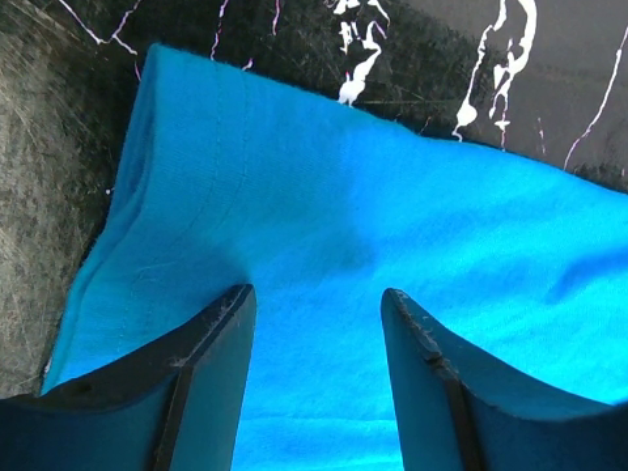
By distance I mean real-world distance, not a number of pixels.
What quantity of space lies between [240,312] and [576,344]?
162 mm

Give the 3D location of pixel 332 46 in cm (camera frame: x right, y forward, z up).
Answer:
(0.5, 13.2, 4.9)

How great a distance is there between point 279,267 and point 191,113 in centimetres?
5.2

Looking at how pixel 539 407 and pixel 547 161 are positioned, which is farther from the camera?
pixel 547 161

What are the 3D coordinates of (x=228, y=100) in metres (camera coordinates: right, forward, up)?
(-0.021, 0.123, 0.033)

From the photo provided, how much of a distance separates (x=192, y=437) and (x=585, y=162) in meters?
0.164

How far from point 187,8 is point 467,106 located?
0.086 meters

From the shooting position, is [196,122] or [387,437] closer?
[196,122]

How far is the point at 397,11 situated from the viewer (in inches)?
5.30

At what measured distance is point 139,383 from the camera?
0.253 feet

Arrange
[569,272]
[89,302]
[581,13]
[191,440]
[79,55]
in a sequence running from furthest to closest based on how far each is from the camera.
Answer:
[569,272], [581,13], [89,302], [79,55], [191,440]

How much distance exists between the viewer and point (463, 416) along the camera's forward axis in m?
0.070

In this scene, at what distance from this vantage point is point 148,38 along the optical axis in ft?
0.382

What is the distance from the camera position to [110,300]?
13.5 cm

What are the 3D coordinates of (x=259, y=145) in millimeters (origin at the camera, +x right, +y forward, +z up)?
(-14, 129, 23)

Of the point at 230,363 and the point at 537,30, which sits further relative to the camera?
the point at 537,30

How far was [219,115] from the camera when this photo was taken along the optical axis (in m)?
0.123

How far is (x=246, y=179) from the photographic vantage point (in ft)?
0.429

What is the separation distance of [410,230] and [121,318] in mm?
89

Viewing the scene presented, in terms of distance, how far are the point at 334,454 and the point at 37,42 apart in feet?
0.544

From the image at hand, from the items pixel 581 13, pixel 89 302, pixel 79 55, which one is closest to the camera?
pixel 79 55

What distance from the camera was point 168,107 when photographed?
0.118 metres

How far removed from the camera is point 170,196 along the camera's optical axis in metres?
0.125
